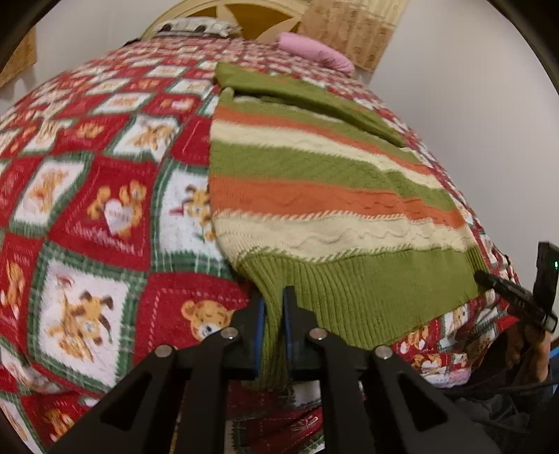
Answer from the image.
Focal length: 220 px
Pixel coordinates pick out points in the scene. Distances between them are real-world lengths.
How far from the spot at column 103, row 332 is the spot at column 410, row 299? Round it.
23 cm

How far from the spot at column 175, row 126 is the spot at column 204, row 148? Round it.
6 cm

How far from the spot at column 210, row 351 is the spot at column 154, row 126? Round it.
23 cm

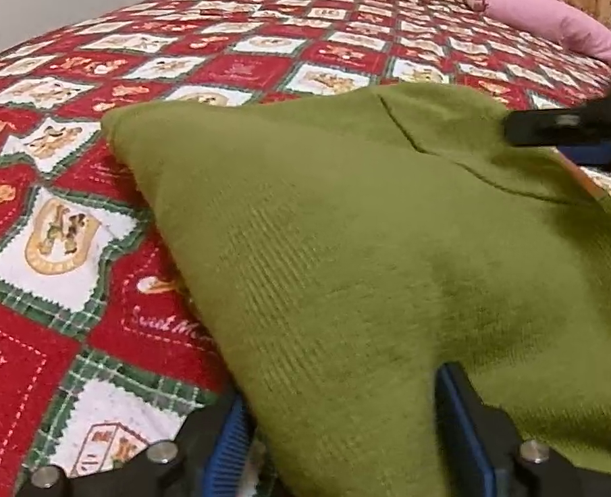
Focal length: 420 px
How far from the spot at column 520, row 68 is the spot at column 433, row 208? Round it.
62 cm

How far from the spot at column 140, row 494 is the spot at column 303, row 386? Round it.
5 cm

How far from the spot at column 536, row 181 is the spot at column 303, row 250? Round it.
13 cm

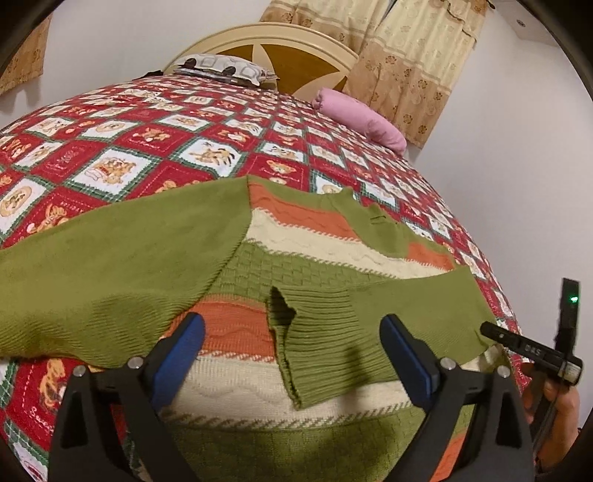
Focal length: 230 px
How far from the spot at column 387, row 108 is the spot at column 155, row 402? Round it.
180 cm

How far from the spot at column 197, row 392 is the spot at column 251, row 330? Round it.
5 cm

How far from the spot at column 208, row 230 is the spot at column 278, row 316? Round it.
8 cm

